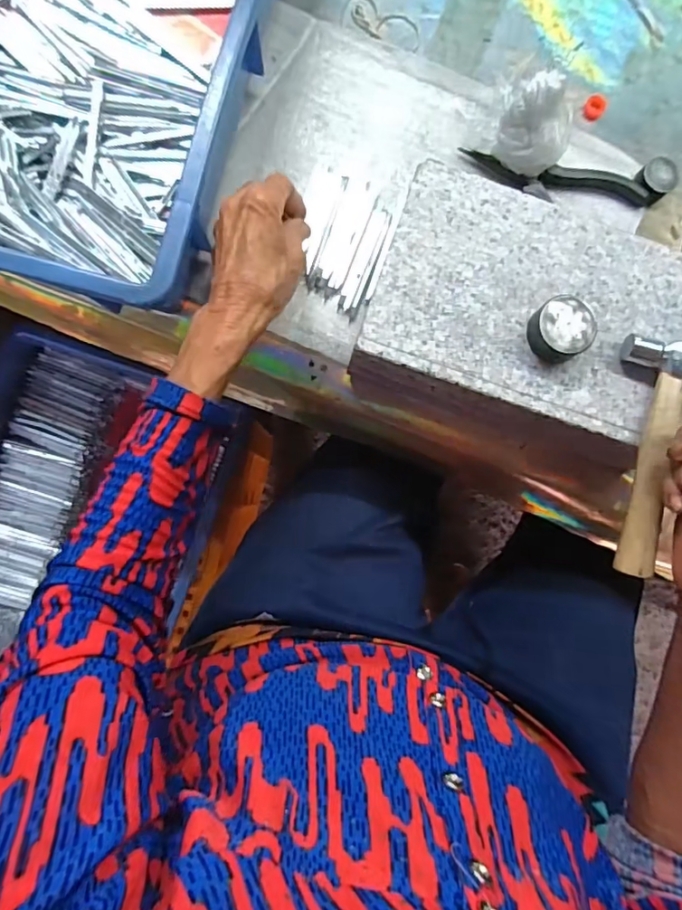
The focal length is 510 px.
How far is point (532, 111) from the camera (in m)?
0.372
